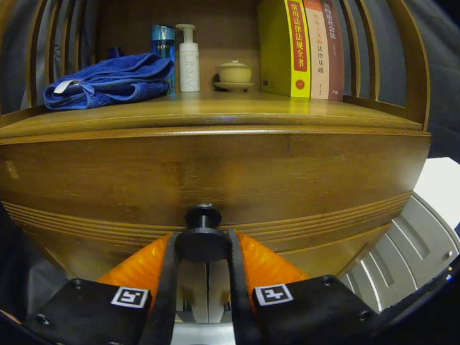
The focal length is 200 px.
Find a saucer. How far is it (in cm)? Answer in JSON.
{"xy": [230, 85], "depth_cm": 42.3}
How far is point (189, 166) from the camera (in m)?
0.143
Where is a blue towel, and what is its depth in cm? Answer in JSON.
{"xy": [126, 79], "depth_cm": 23.4}
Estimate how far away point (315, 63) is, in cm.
30.3
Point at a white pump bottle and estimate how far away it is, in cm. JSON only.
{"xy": [187, 49], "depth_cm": 43.5}
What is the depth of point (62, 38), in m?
0.289
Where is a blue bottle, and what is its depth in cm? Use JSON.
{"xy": [162, 33], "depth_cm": 39.6}
